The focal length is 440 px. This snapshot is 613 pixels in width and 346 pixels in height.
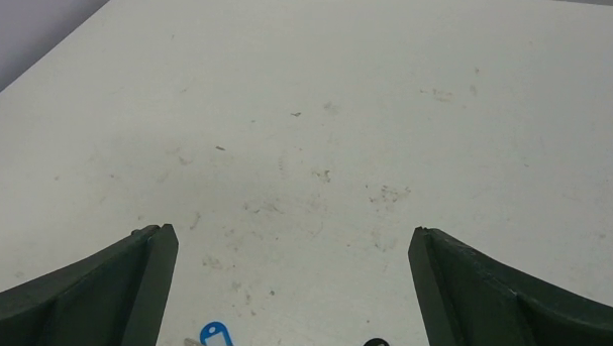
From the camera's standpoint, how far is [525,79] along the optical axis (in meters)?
0.472

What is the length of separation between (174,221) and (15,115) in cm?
33.4

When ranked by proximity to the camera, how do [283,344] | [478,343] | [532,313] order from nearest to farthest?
[532,313]
[478,343]
[283,344]

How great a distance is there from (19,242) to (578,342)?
508mm

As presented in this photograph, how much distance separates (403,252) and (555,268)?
0.116 metres

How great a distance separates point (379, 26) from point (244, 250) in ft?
1.157

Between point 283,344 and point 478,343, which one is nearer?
point 478,343

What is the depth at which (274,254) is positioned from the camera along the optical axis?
386 millimetres

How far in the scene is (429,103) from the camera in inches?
18.59

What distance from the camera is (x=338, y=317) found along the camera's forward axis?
13.42 inches

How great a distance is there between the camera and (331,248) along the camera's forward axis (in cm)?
38.0

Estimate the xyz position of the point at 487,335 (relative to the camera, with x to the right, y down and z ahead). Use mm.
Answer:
(38, 34, 92)

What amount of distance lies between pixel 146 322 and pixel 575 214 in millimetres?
361

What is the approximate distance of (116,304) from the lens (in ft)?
0.338

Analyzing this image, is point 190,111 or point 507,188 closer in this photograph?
point 507,188

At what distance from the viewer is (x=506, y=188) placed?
1.281ft

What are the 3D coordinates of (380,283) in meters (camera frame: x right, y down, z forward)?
(0.059, 0.090, 0.353)

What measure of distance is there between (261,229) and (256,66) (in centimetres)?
24.9

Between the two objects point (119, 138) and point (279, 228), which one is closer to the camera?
point (279, 228)

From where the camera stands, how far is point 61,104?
0.584m

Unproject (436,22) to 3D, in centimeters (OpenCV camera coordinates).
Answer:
(16.5, -19.1, 56.0)

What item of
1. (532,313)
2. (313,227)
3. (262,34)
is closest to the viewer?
(532,313)

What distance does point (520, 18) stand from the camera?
54.0 centimetres
